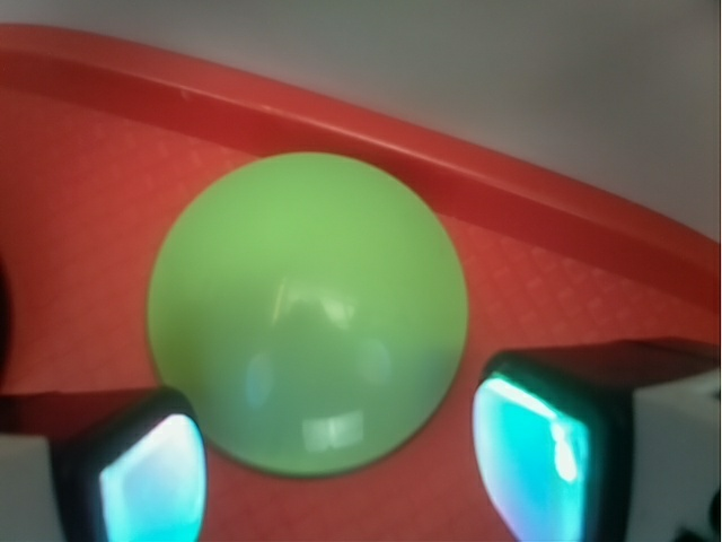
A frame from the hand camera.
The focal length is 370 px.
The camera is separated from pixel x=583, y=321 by 12.8 cm.
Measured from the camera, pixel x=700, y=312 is 13.4 cm away.
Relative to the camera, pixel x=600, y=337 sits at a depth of 12.8 cm.
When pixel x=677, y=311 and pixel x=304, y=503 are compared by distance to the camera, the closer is pixel x=304, y=503.
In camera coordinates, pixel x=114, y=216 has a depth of 12.1 cm.
